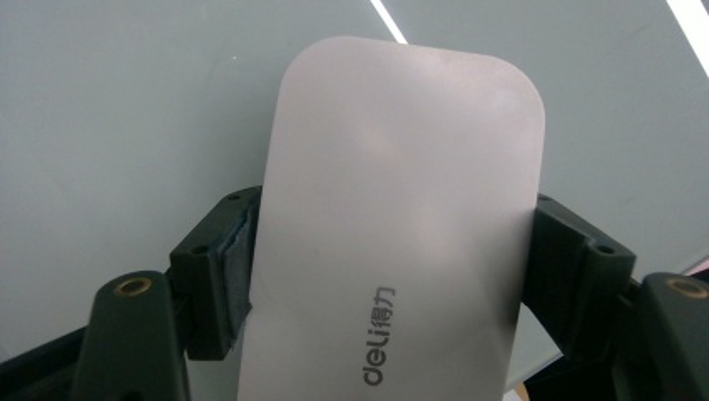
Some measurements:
| distance camera to pixel (91,254) | 152 mm |
| depth reading for pixel (510,162) | 86 mm |
| closer: pixel (492,24) or pixel (296,313) | pixel (296,313) |
| spatial distance pixel (490,293) to pixel (510,162) | 31 mm |
| depth to pixel (602,271) | 69 mm |
| pixel (490,293) depth from viewpoint | 86 mm |
